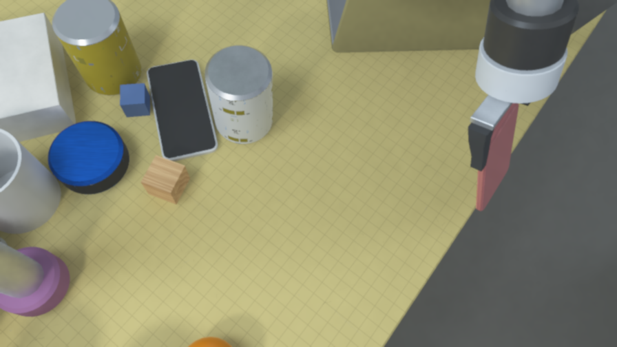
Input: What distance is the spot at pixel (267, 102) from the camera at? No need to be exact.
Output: Approx. 22 inches
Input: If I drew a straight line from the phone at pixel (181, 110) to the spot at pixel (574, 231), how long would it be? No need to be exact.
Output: Approx. 45 inches
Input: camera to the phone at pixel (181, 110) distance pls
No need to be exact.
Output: Approx. 25 inches
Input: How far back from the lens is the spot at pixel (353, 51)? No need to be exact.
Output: Approx. 27 inches
